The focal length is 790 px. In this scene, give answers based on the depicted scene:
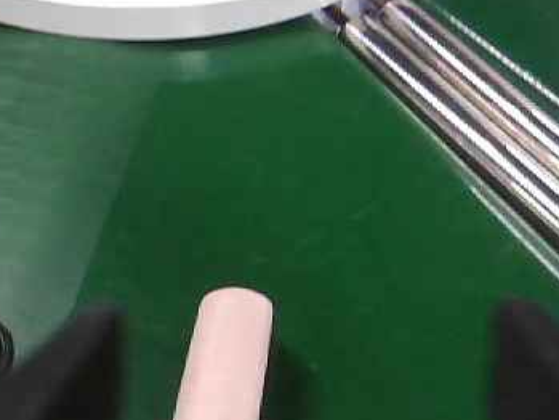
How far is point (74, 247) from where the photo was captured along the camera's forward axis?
48.8cm

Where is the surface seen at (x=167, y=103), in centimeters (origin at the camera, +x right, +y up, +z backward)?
(-8.0, 7.6, -56.4)

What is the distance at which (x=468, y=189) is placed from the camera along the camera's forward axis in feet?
1.714

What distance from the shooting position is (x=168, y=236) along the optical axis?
1.623 ft

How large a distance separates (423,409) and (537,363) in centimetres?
34.6

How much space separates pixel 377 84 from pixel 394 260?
6.22 inches

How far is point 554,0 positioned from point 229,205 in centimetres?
34.8

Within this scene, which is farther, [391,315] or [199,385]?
[391,315]

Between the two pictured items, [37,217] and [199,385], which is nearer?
[199,385]

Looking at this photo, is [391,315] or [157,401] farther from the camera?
[391,315]

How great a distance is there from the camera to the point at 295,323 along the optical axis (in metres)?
0.461

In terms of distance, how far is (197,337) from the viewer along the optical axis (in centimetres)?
39.4

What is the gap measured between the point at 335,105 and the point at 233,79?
78mm

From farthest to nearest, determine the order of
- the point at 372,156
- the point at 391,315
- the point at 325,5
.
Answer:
the point at 325,5
the point at 372,156
the point at 391,315

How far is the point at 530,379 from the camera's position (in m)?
0.103

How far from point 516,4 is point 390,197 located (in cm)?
24.7

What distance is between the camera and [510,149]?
548 millimetres

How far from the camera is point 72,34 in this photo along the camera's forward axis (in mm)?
598

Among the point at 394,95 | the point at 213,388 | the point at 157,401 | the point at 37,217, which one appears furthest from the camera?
the point at 394,95

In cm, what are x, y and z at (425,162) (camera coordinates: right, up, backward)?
(9.9, 3.2, -53.6)

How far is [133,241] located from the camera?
1.616ft

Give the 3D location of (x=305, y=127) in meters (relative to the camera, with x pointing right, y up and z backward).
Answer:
(0.018, 0.058, -0.554)

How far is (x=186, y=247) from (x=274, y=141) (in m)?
0.104
